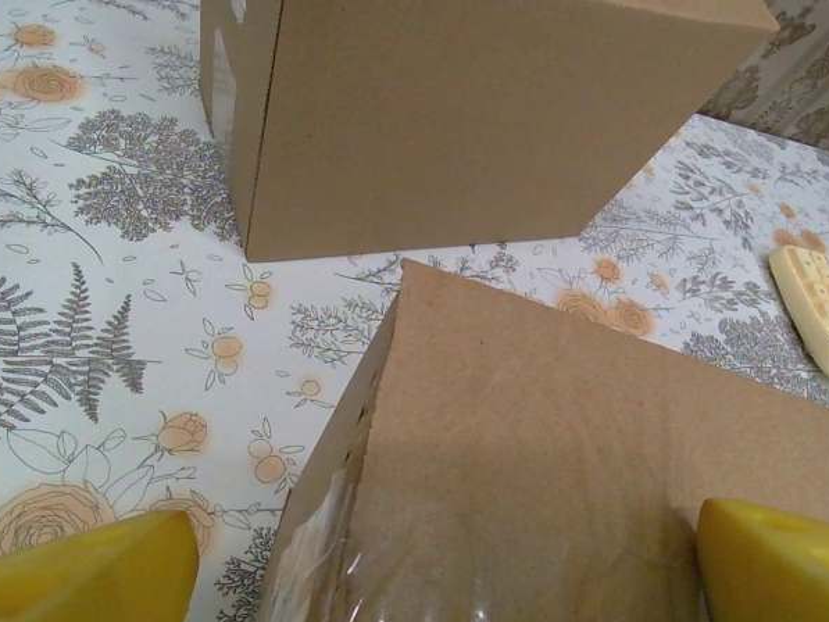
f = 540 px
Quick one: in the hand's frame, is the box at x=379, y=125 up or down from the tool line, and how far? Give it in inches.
up: 2.1
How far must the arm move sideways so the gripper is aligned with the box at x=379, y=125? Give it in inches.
left: 0.9
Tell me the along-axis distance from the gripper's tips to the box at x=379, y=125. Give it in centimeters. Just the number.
16.6
